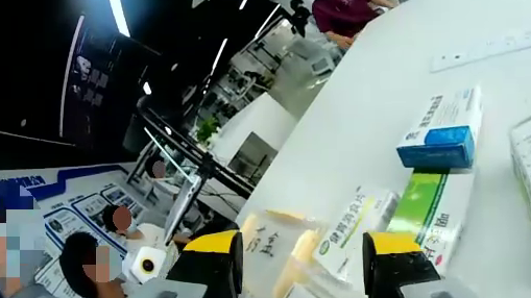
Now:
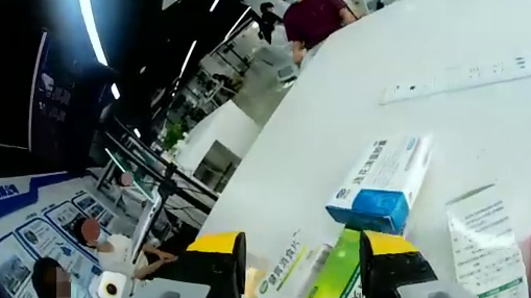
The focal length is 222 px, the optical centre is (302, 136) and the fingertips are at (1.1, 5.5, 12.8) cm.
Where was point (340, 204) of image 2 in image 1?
[412, 143]
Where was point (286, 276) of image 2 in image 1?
[352, 231]
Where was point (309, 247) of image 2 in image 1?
[377, 197]
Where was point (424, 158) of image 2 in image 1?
[479, 103]
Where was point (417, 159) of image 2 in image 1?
[474, 103]
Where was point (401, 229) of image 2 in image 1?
[470, 162]
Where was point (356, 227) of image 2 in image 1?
[426, 168]
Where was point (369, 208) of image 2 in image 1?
[442, 141]
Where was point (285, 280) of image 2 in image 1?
[350, 235]
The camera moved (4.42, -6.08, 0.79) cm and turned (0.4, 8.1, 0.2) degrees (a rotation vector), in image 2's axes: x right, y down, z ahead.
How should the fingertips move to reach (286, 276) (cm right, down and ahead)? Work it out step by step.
Same point in image 1: (352, 231)
Lens distortion: too large to triangulate
Estimated depth ≈ 23.3 cm
Right of the camera ≈ -1.9 cm
Down from the camera ≈ 17.4 cm
From the fingertips = (right, down, depth) - fingertips = (-1.9, 17.4, 23.3) - (1.1, 5.5, 12.8) = (-3.0, 11.9, 10.5) cm
Would the fingertips close on that exact spot? no
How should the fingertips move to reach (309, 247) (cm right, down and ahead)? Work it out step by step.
Same point in image 1: (377, 197)
Lens distortion: too large to triangulate
Estimated depth ≈ 24.4 cm
Right of the camera ≈ 0.9 cm
Down from the camera ≈ 13.5 cm
From the fingertips = (right, down, depth) - fingertips = (0.9, 13.5, 24.4) - (1.1, 5.5, 12.8) = (-0.2, 8.0, 11.6) cm
Would the fingertips close on that exact spot? no
